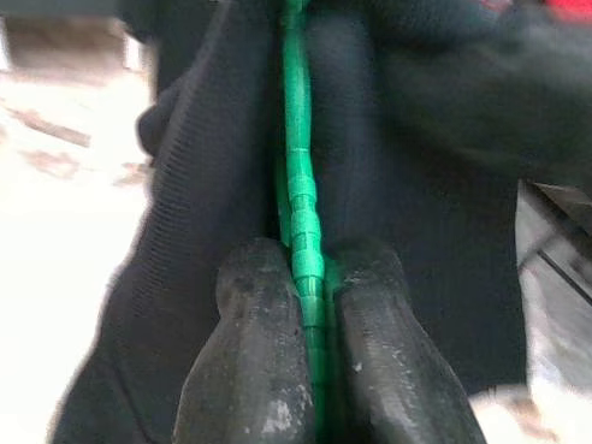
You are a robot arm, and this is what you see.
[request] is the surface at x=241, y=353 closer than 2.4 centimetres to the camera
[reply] No
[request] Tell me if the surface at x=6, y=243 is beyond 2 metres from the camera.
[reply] No
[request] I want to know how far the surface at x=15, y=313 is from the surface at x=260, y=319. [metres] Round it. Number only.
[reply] 0.94
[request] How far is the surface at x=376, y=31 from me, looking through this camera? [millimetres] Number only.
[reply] 103
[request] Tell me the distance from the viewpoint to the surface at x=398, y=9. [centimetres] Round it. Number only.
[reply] 10
